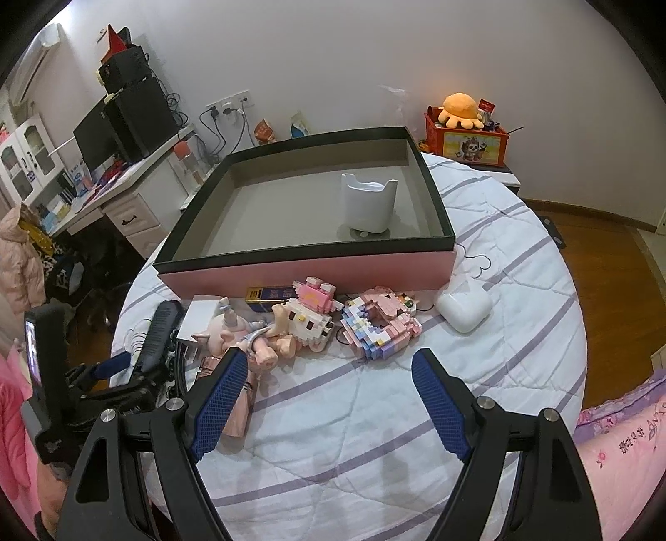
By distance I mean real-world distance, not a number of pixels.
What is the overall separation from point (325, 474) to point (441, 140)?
3.451ft

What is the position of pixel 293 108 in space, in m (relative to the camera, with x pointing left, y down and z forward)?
(0.159, -0.807, 0.966)

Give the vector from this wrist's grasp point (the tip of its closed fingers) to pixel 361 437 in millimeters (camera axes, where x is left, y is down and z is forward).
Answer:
(-21, 66, 22)

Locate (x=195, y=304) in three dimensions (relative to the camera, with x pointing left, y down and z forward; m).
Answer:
(0.130, 0.018, 0.229)

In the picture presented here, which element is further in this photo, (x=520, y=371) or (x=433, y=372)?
(x=520, y=371)

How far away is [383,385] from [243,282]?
0.148 m

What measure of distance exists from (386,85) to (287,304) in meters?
1.104

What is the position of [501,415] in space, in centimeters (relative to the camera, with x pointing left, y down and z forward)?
(-5.7, 4.3, 6.2)

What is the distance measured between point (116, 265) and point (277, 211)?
172.7 centimetres

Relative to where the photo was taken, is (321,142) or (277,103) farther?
(277,103)

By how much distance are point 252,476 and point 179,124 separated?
149.4cm

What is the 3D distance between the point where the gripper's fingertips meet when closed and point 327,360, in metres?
0.067

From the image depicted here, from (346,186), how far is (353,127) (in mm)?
1012

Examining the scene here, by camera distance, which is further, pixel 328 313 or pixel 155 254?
pixel 155 254

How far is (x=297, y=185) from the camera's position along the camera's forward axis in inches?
13.56

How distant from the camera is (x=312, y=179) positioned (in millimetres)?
346

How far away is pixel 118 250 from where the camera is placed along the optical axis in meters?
1.356

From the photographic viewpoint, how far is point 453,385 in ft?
0.266

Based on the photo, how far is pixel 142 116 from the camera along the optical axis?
0.725m

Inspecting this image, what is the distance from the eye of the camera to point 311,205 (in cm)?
30.8

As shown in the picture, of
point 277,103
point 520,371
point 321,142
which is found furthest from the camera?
point 277,103

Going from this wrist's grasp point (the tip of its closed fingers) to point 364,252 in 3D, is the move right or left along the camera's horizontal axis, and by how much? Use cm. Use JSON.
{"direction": "right", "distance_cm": 2.6}

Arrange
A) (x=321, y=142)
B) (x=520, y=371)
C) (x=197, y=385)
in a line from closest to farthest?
(x=197, y=385) → (x=520, y=371) → (x=321, y=142)

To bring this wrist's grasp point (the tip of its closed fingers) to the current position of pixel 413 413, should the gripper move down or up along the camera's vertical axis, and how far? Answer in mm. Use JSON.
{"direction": "down", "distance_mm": 50}

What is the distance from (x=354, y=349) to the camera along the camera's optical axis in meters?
0.190

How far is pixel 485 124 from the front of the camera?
75.1cm

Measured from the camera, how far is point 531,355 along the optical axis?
5.91 inches
